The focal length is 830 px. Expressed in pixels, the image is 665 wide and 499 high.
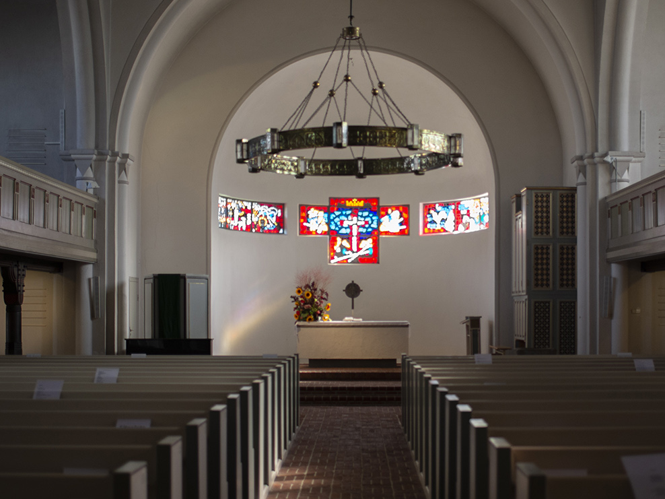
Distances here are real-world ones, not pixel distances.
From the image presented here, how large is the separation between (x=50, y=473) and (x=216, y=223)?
1502 cm

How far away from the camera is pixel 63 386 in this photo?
18.9 ft

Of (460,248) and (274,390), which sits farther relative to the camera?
(460,248)

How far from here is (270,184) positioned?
1928 cm

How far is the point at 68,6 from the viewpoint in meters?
13.1

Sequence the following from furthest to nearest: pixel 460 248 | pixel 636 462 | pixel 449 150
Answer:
pixel 460 248
pixel 449 150
pixel 636 462

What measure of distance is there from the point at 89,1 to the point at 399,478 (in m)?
9.74

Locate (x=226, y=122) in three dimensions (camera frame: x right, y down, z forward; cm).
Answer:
(-200, -241, 1586)

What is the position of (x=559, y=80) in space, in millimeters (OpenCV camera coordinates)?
(4029, -2999, 14404)

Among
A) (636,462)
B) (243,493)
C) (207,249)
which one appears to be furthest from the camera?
(207,249)

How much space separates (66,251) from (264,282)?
7.02 m

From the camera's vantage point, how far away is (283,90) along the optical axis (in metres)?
17.8

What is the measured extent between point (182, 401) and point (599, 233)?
32.1 ft

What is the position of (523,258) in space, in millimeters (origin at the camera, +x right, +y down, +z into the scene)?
(3314, 164, 14181)

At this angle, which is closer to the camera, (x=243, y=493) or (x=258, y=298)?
(x=243, y=493)

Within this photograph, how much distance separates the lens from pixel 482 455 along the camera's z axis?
10.9 feet

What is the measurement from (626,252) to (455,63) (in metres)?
5.47

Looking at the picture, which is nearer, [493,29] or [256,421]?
[256,421]

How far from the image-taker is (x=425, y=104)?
18.5m

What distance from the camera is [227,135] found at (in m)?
16.9

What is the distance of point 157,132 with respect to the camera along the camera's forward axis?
51.9 ft

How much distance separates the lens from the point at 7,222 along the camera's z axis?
10.5 metres

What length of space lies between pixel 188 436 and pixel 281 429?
166 inches
